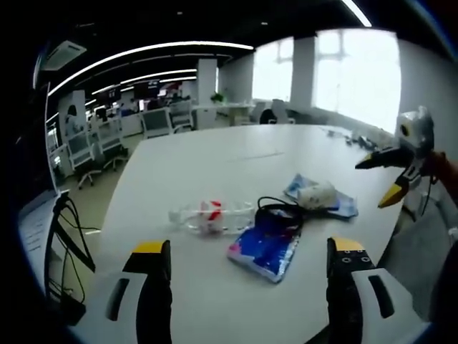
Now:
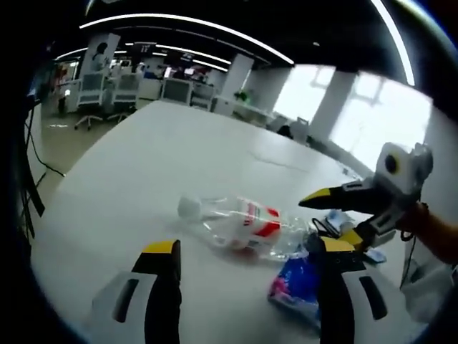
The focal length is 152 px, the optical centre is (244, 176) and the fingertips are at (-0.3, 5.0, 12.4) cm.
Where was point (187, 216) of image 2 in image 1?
[175, 221]
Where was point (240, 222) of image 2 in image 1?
[199, 216]
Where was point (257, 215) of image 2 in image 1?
[207, 209]
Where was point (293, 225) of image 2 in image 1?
[240, 208]
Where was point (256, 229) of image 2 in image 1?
[207, 217]
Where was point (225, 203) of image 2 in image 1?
[193, 207]
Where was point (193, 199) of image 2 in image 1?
[174, 211]
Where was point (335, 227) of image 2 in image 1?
[294, 197]
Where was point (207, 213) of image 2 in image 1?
[186, 216]
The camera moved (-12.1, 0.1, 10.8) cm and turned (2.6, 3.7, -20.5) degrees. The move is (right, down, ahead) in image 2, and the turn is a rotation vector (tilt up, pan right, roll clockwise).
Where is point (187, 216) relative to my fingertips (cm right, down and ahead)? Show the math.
Match in image 1: (175, 221)
Lens distortion: too large to triangulate
Depth by eye ≈ 15.9 cm
Right of the camera ≈ -6.5 cm
Down from the camera ≈ 4.5 cm
Offset = (right, down, depth) − fingertips = (-6.5, 4.5, 15.9) − (-0.3, 5.0, 12.4) = (-6.2, -0.5, 3.5) cm
Is that point where the fingertips would close? no
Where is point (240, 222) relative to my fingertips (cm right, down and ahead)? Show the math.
Match in image 1: (199, 216)
Lens distortion: too large to triangulate
Depth by eye ≈ 15.0 cm
Right of the camera ≈ -0.4 cm
Down from the camera ≈ 4.7 cm
Offset = (right, down, depth) − fingertips = (-0.4, 4.7, 15.0) − (-0.3, 5.0, 12.4) = (-0.1, -0.3, 2.6) cm
Is that point where the fingertips would close? no
